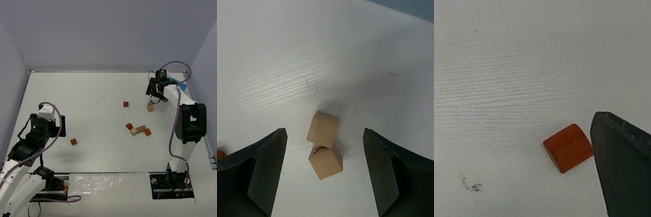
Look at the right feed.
Is the small orange round-topped block at pixel (x=568, y=147) less than 100 mm from the camera? Return JSON.
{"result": false}
How far does the spot at pixel (x=437, y=195) lie from the point of view of this shot? (Unit: millimetres) Return JSON.
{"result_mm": 321}
How far is the spot at pixel (x=610, y=83) to the spot at pixel (x=547, y=133)? (Unit: millimetres) Return JSON.
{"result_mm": 67}
